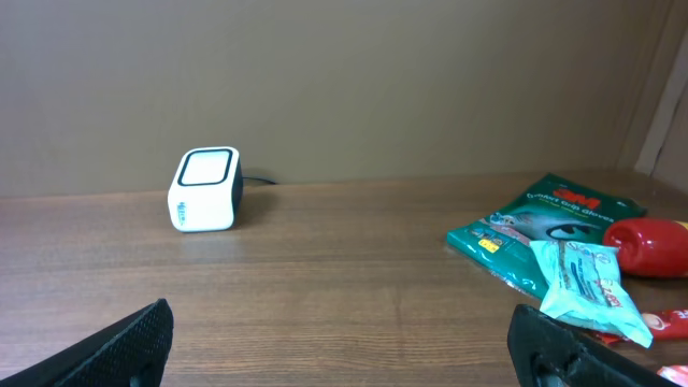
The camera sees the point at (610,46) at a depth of 545 mm.
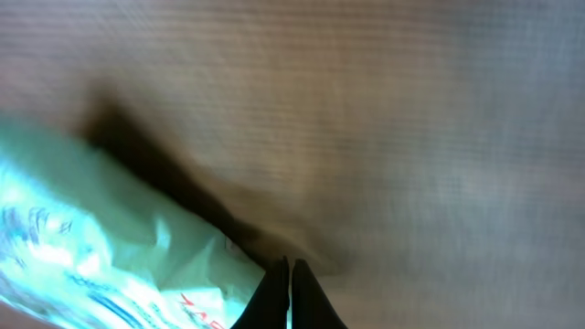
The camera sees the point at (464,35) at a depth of 75 mm.
